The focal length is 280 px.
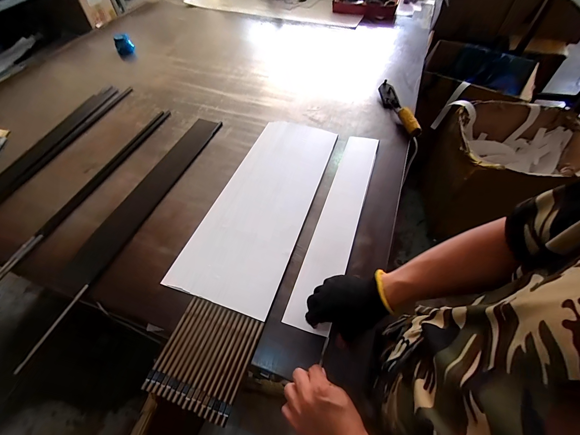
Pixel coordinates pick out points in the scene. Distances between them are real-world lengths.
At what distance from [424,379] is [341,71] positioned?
159.2 centimetres

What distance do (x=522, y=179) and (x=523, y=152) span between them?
517 millimetres

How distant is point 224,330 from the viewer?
0.519m

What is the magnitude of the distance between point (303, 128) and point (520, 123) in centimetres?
118.7

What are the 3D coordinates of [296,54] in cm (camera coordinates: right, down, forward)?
(3.5, -87.7, 150.7)

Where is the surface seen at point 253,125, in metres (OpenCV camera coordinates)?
(-0.112, -0.283, 0.867)

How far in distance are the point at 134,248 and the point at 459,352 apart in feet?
2.046

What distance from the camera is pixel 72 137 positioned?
2.834 ft

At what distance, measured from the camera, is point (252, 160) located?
0.708 m

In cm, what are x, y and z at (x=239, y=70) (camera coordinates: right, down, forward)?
(-19.3, -56.3, 107.1)

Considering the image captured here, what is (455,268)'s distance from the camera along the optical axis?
390mm

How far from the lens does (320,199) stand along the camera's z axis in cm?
71.0

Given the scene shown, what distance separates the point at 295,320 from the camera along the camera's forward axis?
53.4 cm

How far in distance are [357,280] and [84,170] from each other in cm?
78.8

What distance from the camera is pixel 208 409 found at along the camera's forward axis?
1.483 feet

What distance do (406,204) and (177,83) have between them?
1344 millimetres

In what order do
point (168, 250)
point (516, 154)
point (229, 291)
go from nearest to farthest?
point (229, 291) → point (168, 250) → point (516, 154)

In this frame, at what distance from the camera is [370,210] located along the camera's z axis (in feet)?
2.256

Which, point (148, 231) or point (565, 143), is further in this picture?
point (565, 143)

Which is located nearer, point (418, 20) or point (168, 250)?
point (168, 250)

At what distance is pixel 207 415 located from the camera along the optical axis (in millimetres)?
447

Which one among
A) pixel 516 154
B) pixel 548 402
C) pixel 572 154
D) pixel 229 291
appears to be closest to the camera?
pixel 548 402

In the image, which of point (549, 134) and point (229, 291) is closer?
point (229, 291)
